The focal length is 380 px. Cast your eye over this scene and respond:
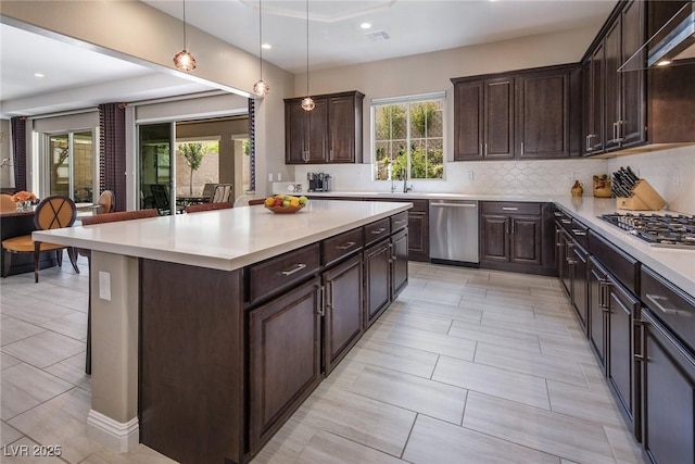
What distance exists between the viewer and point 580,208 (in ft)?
10.6

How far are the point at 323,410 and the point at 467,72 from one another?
4.93m

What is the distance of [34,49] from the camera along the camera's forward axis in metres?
5.37

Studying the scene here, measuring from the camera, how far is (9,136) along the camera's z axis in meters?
9.62

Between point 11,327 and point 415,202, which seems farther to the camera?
point 415,202

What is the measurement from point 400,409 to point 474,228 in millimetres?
3293

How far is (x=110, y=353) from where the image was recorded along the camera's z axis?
65.5 inches

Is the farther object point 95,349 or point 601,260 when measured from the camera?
point 601,260

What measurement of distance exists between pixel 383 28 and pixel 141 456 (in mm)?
4776

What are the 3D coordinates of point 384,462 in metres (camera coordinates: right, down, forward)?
(0.16, 0.96, 1.58)

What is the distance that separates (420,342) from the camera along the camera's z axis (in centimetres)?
272

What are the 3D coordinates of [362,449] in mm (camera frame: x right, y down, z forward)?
(64, 948, 1654)

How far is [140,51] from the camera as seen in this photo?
3.88m

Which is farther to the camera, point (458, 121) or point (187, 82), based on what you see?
point (187, 82)

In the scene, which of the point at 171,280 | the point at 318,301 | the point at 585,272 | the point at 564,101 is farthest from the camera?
the point at 564,101

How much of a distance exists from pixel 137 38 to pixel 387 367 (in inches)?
156

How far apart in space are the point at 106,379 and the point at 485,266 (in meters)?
4.28

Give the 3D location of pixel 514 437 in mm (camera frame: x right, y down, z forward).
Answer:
(758, 933, 1723)

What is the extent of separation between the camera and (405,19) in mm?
4379

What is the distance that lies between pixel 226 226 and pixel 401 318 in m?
1.73

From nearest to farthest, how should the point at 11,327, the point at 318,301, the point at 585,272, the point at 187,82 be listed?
the point at 318,301 < the point at 585,272 < the point at 11,327 < the point at 187,82

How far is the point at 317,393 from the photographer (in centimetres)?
208

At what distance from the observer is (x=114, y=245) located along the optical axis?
1.52 meters
